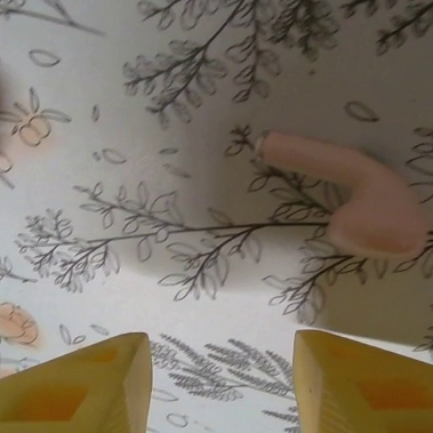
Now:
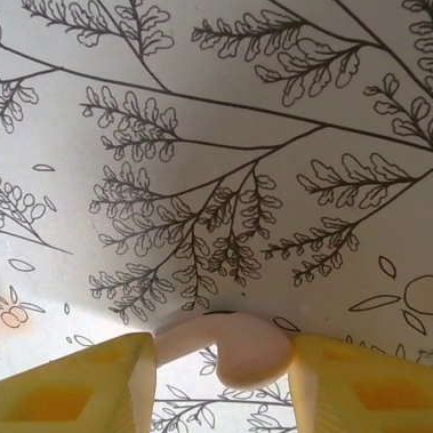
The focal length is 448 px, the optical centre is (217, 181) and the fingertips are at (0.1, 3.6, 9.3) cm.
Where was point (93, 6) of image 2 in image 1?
out of view
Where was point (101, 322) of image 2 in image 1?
[135, 129]
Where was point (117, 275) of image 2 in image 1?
[157, 60]
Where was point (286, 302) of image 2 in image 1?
[365, 79]
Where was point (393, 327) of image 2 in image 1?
out of view
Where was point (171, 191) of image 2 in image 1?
out of view
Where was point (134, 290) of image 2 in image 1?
[177, 79]
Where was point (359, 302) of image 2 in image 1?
out of view
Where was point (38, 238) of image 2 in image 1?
[64, 16]
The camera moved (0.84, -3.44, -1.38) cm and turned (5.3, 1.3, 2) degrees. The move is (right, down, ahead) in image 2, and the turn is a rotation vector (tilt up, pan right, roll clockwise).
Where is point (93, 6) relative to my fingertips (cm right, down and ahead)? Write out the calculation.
Match in image 1: out of view, so can't triangulate
Estimated depth ≈ 7.4 cm
Right of the camera = (x - centre x) · depth / focal length = (93 - 217) · 7.4 / 448 = -2.0 cm
Down from the camera = (y - centre y) · depth / focal length = (6 - 181) · 7.4 / 448 = -2.9 cm
From the fingertips = (right, down, depth) - fingertips = (-2.0, -2.9, 7.4) - (0.1, 3.6, 9.3) = (-2.1, -6.5, -1.9) cm
Between the fingers? no
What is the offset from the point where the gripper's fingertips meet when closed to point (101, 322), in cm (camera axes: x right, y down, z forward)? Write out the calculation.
Match in image 1: (135, 129)
Lens distortion: small
Without the rotation = (135, 129) rotated by (-5.3, -1.3, -2) degrees = (124, 174)
Parallax in y = 174 - 322 = -148 px
Pixels from centre = 174 - 181 = -7 px
Depth = (focal length · move down - pixels from centre · move ahead) / parallax = (448 · (-3.44) - (-7) · (-1.38)) / (-148) = (-1541.12 - 9.66) / (-148) = -1550.78 / (-148) = 10.5 cm
Right of the camera = (x - centre x) · depth / focal length = (101 - 217) · 10.5 / 448 = -2.7 cm
Down from the camera = (y - centre y) · depth / focal length = (322 - 181) · 10.5 / 448 = 3.3 cm
From the fingertips = (right, down, depth) - fingertips = (-2.7, 3.3, 10.5) - (0.1, 3.6, 9.3) = (-2.8, -0.3, 1.2) cm
Between the fingers? maybe
